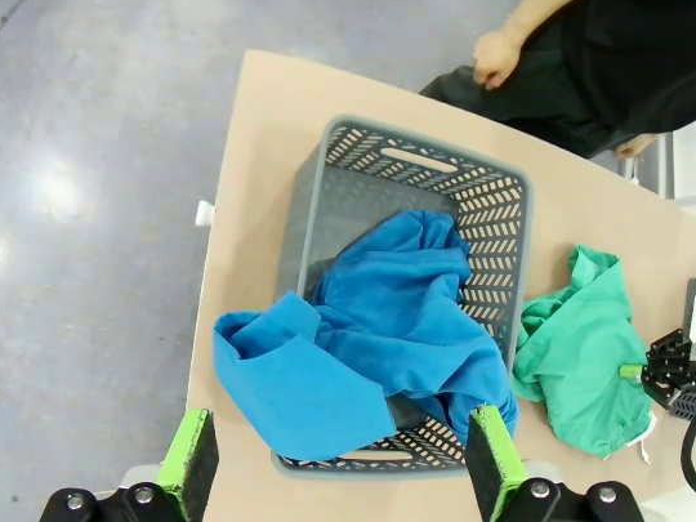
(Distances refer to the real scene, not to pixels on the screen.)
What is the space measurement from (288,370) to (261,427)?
6.7 centimetres

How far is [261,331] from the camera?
12.89 inches

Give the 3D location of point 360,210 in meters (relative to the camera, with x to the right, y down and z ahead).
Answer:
(0.014, -0.055, 0.508)

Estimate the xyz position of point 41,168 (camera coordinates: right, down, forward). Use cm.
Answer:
(-87.4, -27.1, 112.6)

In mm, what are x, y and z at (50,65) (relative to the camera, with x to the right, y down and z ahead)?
(-891, -601, 1130)

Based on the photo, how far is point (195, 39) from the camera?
1.286 meters

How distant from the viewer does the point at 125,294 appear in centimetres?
120.1

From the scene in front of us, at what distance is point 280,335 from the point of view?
0.325 m

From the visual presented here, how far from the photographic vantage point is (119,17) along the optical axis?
120.0 centimetres

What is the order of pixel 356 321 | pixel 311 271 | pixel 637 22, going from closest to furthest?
pixel 356 321 < pixel 311 271 < pixel 637 22

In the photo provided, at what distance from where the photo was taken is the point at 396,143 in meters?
0.414

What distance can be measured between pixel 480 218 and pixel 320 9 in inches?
48.84

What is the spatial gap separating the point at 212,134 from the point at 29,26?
2.410 ft

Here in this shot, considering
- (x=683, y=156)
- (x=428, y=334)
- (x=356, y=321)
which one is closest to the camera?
(x=428, y=334)

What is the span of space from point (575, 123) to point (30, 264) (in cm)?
138.6

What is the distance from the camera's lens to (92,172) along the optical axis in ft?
3.867

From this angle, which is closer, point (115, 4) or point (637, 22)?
point (637, 22)

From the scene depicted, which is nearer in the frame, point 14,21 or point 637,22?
point 637,22

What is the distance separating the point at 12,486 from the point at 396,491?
1.253 m

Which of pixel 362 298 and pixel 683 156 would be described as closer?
pixel 362 298

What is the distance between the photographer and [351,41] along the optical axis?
146.2 centimetres

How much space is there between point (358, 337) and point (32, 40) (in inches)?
55.92

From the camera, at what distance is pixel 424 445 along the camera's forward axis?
0.467 meters
